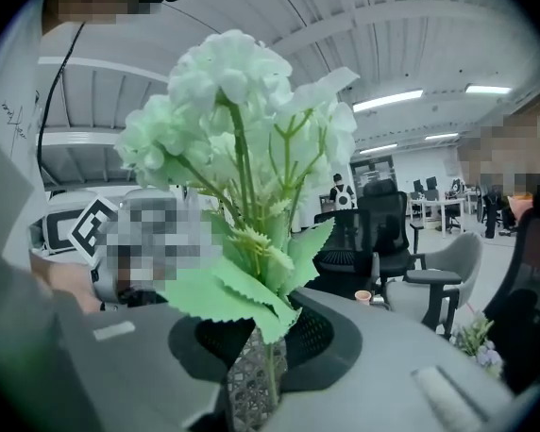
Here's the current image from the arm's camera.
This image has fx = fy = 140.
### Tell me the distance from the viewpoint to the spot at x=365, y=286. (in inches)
Depth: 32.4 in.

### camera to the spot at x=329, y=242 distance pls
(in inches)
Somewhere near 44.4 in.

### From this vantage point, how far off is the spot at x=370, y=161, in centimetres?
409.8 cm from the camera.

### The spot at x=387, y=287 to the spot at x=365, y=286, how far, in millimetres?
It's about 149 mm.

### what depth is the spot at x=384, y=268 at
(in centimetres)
Estimated at 89.8 cm.

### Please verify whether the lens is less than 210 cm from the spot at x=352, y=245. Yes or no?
yes

